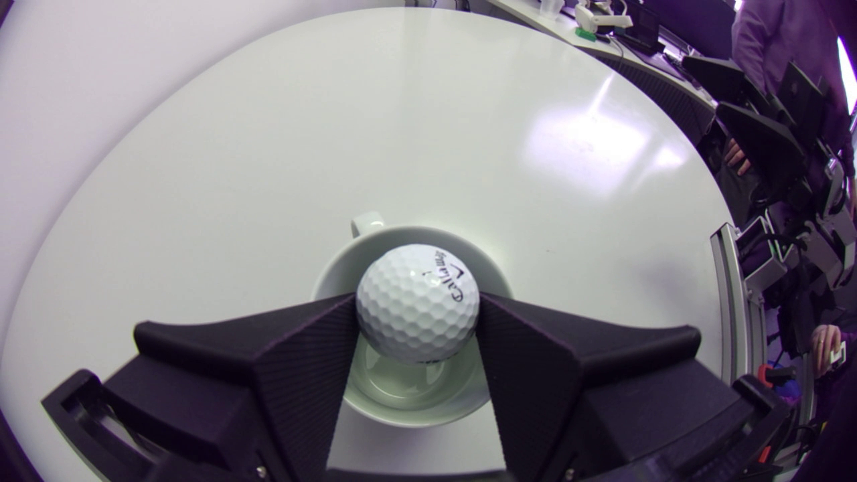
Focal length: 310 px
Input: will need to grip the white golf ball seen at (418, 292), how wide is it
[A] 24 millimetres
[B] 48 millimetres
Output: B
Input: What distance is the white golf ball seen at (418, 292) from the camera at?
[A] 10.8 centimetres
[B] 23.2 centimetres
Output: A
